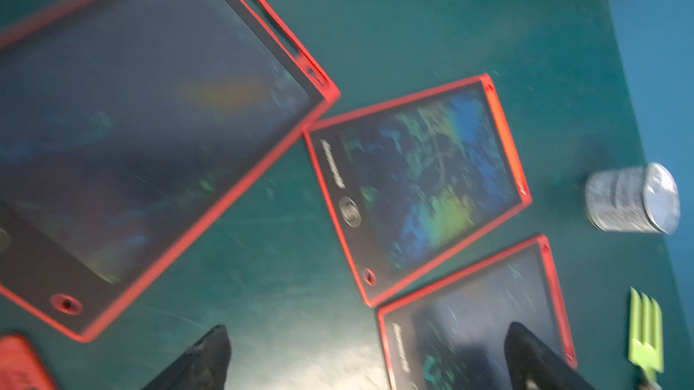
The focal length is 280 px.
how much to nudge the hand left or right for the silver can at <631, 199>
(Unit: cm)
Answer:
right: 29.2 cm
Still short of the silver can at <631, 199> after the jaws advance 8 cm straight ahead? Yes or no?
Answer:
yes
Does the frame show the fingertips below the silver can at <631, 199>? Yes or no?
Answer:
yes
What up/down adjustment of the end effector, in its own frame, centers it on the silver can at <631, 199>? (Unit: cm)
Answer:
down: 7.4 cm
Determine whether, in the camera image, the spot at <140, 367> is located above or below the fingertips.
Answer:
below
